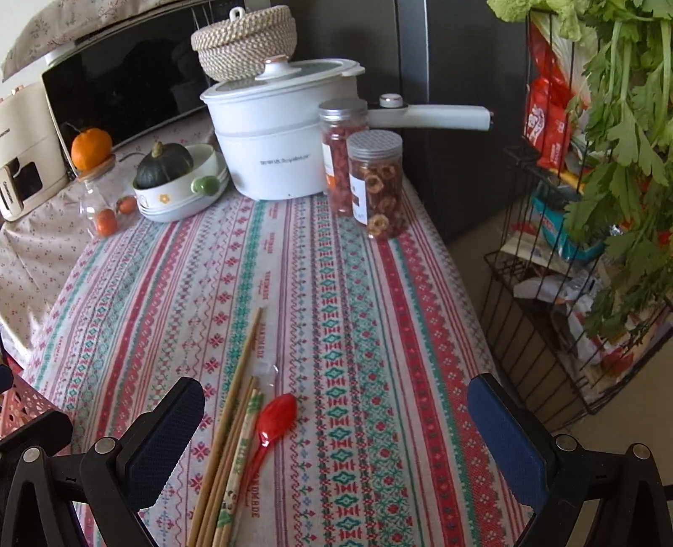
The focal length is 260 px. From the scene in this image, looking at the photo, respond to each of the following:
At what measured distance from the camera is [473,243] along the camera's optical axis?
77.9cm

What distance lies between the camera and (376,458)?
0.20 m

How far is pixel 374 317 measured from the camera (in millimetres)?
295

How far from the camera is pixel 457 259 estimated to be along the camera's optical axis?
74.0 cm

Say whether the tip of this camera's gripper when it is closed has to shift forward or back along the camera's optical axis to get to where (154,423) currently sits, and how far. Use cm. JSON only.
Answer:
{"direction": "back", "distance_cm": 5.6}

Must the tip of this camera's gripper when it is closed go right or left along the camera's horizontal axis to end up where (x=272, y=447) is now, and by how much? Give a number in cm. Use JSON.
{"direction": "left", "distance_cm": 5.2}

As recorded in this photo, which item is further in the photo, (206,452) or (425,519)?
(206,452)

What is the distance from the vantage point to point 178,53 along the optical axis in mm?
448

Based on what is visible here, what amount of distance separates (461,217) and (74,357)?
0.85m

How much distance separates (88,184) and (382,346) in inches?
21.60

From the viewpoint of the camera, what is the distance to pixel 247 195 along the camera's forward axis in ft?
1.49

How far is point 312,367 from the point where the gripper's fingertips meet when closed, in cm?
14.2

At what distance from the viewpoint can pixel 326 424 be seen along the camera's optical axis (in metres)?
0.23

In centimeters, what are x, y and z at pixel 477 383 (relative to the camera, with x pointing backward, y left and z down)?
(-9.8, -4.9, 3.5)

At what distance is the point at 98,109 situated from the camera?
410 millimetres

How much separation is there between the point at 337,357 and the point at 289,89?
30.3 centimetres

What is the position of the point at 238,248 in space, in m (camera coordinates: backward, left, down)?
(-0.390, 0.129, -0.046)

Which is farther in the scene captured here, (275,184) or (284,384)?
(275,184)

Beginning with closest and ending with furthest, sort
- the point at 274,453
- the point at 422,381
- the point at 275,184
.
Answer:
the point at 274,453 → the point at 422,381 → the point at 275,184

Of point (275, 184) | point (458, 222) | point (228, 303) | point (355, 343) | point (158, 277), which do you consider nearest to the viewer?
point (355, 343)

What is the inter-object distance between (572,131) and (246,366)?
403mm

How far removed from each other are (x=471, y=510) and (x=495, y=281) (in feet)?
1.25

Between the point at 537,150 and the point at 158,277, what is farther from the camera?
the point at 158,277

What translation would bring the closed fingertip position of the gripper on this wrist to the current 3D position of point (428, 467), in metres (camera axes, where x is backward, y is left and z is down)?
(-0.060, -0.064, 0.096)

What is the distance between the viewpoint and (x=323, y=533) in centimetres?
16.3

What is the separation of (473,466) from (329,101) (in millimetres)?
398

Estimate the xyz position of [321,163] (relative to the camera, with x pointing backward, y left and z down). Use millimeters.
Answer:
(-399, 22, -162)
